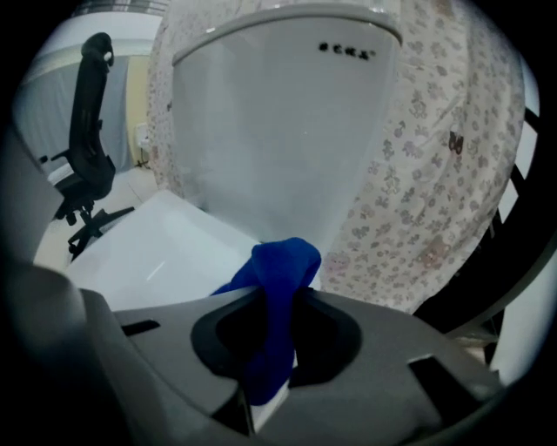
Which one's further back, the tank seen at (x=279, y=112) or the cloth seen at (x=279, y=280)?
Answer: the tank
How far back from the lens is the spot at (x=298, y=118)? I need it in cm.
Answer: 10.8 centimetres
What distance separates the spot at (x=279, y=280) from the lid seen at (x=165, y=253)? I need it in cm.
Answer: 16.6 centimetres
